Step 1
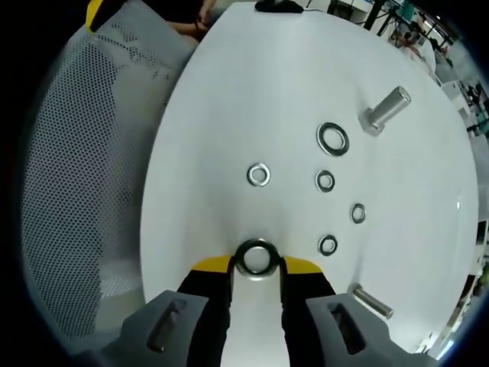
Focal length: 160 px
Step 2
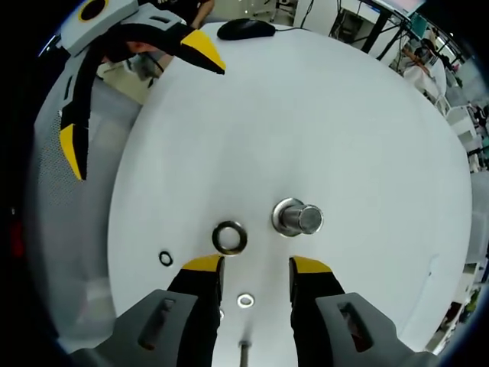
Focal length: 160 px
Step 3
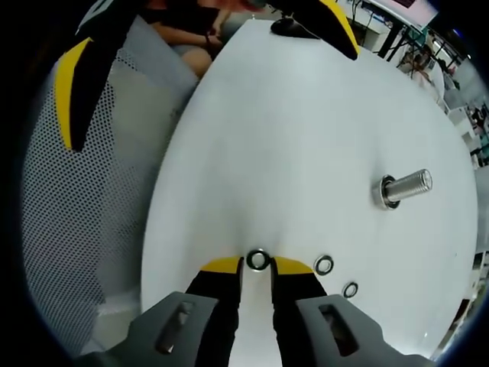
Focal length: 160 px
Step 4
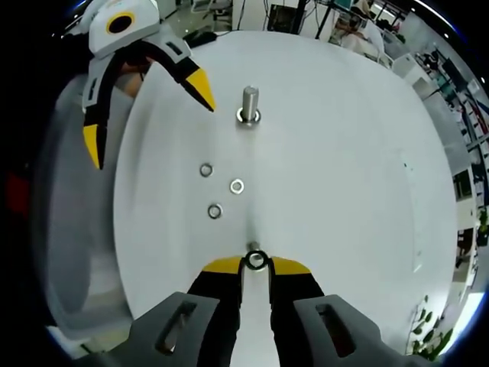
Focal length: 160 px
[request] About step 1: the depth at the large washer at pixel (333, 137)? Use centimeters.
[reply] I'd estimate 13.7 cm.
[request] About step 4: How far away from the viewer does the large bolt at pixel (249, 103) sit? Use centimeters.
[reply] Maybe 18.4 cm.
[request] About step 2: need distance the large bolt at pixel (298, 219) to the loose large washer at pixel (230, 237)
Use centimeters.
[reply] Just about 8.5 cm.
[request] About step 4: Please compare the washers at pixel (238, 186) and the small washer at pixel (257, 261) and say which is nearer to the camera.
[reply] It looks like the small washer is nearer.
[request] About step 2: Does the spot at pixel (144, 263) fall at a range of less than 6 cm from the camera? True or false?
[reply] false
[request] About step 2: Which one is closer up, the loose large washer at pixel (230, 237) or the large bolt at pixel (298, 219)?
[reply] The large bolt is closer to the camera.
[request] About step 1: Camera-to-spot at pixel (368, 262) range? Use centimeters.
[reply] I'd say 11.8 cm.
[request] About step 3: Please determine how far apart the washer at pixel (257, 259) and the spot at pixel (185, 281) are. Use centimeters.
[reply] Around 6.9 cm, point to point.
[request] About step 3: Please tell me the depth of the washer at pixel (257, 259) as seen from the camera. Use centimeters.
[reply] Maybe 12.4 cm.
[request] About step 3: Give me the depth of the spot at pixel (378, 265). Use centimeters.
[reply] Around 11.6 cm.
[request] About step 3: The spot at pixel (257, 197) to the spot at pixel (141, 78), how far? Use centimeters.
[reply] It comes to 16.7 cm.
